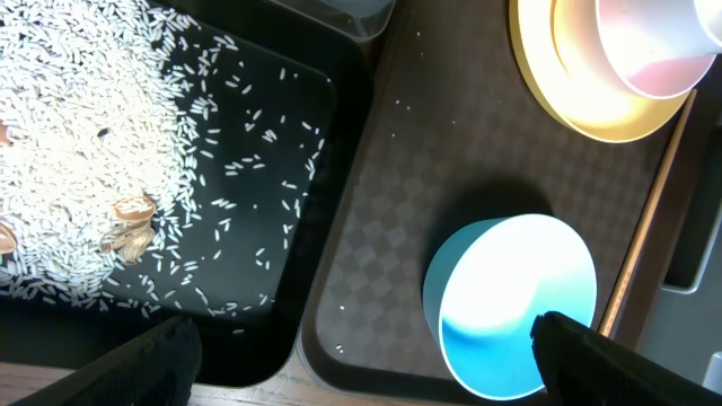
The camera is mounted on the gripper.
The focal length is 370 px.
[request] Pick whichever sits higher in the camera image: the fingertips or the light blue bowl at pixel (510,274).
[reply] the light blue bowl at pixel (510,274)
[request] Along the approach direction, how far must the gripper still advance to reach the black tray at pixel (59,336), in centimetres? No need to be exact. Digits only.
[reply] 6
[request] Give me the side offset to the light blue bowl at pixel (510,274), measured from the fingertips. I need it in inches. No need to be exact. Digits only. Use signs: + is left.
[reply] -4
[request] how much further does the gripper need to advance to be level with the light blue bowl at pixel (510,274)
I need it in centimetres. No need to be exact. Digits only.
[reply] 15
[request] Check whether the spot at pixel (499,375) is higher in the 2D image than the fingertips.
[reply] no
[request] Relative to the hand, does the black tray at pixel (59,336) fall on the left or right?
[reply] left
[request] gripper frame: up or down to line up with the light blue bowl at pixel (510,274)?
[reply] down
